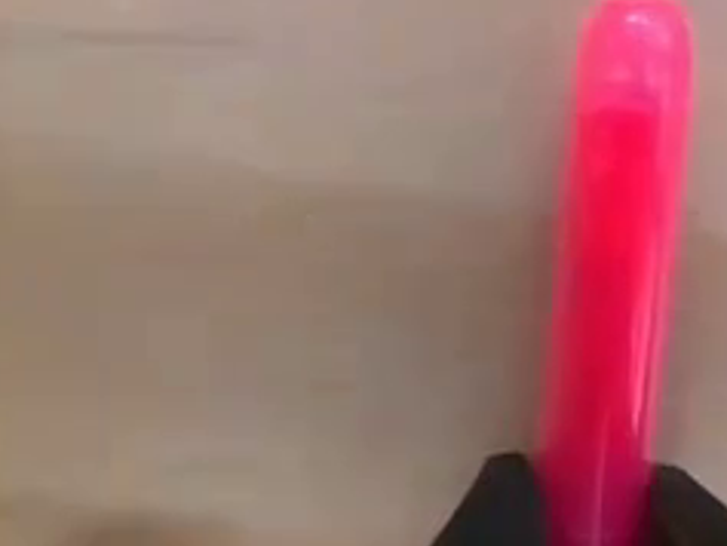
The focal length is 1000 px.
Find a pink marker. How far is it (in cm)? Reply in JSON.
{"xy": [636, 53], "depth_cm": 8.7}
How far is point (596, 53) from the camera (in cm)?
8.8
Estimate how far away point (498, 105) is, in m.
0.09
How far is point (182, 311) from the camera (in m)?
0.10
